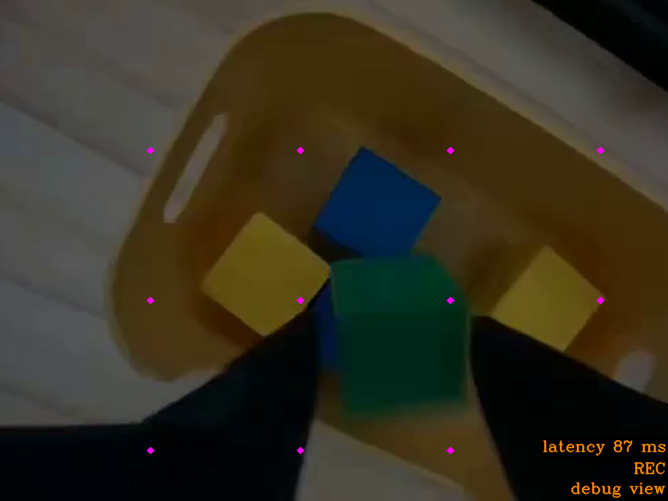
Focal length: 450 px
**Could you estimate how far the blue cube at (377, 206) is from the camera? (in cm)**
14.1 centimeters

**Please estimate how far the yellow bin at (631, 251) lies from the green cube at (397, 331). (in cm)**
8.7 centimeters

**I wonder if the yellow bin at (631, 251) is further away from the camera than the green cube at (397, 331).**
yep

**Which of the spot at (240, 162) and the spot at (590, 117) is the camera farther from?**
the spot at (590, 117)

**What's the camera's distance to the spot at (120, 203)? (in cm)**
16.9 centimeters

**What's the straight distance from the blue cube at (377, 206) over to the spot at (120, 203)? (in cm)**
9.6 centimeters

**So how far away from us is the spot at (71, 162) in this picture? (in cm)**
16.7 centimeters

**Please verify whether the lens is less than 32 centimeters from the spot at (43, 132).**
yep

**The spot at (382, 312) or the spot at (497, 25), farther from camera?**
the spot at (497, 25)

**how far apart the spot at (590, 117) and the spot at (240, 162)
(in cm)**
13.9 centimeters

